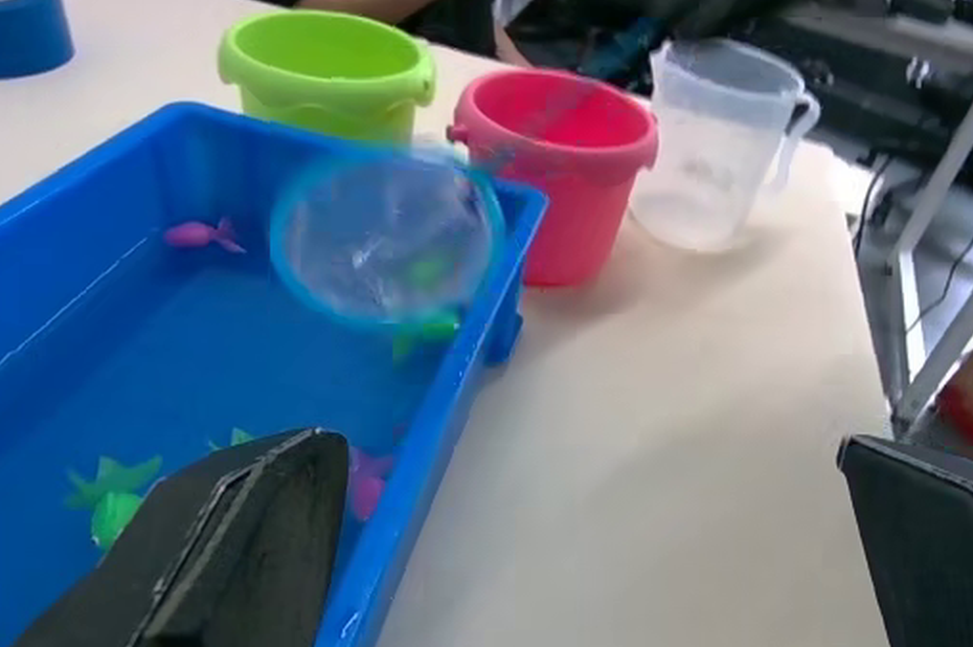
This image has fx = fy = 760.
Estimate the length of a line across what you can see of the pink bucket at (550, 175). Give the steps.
Physical size ≈ 10.0 cm
Opposite edges: (449, 127), (625, 212)
Size in pixels = √((625 − 449)² + (212 − 127)²) = 195 px
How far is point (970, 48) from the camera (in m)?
0.936
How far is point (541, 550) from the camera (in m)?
0.290
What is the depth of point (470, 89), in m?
0.382
